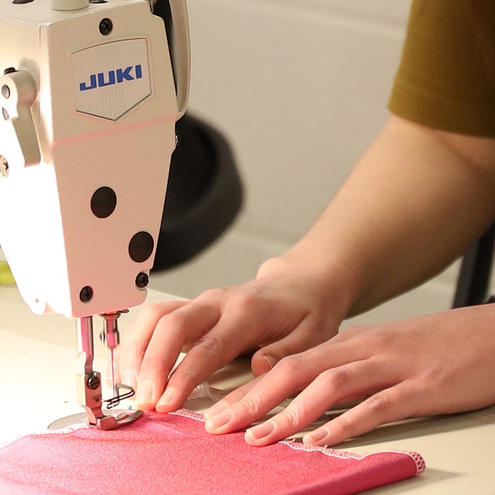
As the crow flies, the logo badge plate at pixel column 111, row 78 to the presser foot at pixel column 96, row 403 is 22 centimeters.
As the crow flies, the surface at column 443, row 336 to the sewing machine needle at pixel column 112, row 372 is 23 centimeters.
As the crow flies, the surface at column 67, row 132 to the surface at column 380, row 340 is 28 centimeters.
